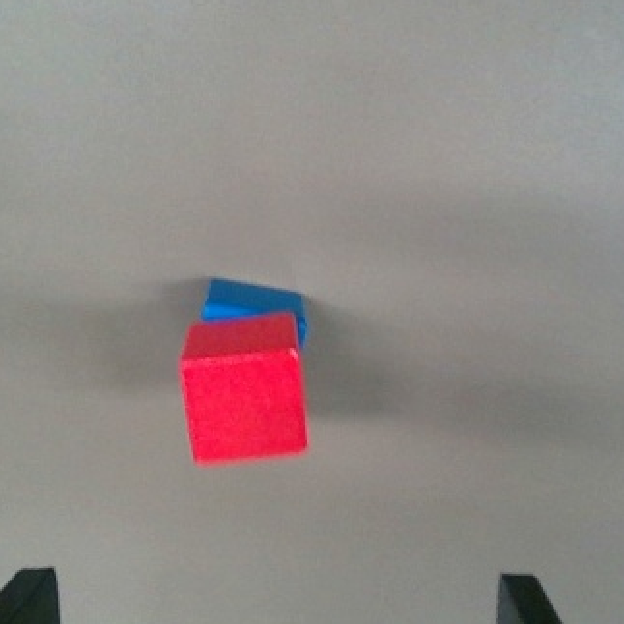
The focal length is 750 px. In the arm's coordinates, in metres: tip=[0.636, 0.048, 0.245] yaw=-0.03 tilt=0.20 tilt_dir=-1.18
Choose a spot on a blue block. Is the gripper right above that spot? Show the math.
Blue block: at (230, 298)
Going straight down, the gripper lands at: (274, 337)
Offset right in the image ≈ -0.021 m
Offset up in the image ≈ 0.004 m
Image right, in the arm's axes = (cos(yaw), sin(yaw)) = (cos(-0.03), sin(-0.03)) = (1.000, -0.030)
Image up, in the arm's axes = (-sin(yaw), cos(yaw)) = (0.030, 1.000)
Move = offset right * image right + offset up * image up = -0.021 * (1.000, -0.030) + 0.004 * (0.030, 1.000) = (-0.021, 0.005) m
New position = tip + move = (0.636, 0.048) + (-0.021, 0.005) = (0.615, 0.053) m
Distance to move = sqrt((-0.021)^2 + 0.005^2) = 0.022 m
Lined up (within 0.02 m)? 0.022 >= 0.02, so no
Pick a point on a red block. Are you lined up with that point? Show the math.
Red block: at (240, 366)
Going straight down, the gripper lands at: (274, 337)
Offset right in the image ≈ -0.015 m
Offset up in the image ≈ -0.007 m
Image right, in the arm's axes = (cos(yaw), sin(yaw)) = (cos(-0.03), sin(-0.03)) = (1.000, -0.030)
Image up, in the arm's axes = (-sin(yaw), cos(yaw)) = (0.030, 1.000)
Move = offset right * image right + offset up * image up = -0.015 * (1.000, -0.030) + (-0.007) * (0.030, 1.000) = (-0.015, -0.007) m
New position = tip + move = (0.636, 0.048) + (-0.015, -0.007) = (0.621, 0.041) m
Distance to move = sqrt((-0.015)^2 + (-0.007)^2) = 0.017 m
Lined up (within 0.02 m)? 0.017 < 0.02, so yes
